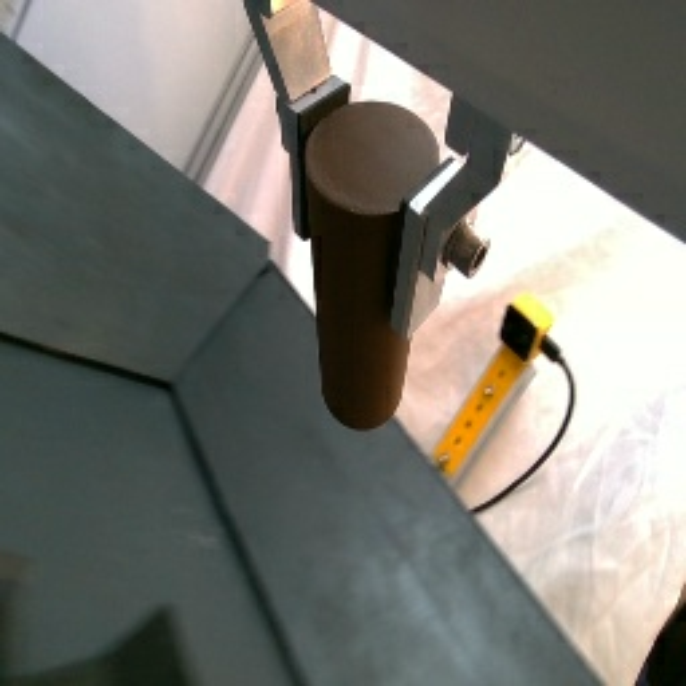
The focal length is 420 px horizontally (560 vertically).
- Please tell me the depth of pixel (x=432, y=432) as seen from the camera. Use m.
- 0.559 metres.
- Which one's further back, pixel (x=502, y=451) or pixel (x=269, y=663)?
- Pixel (x=502, y=451).
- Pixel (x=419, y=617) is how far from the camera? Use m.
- 0.362 metres.
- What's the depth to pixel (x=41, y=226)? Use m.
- 0.399 metres.
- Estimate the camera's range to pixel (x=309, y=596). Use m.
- 0.370 metres.
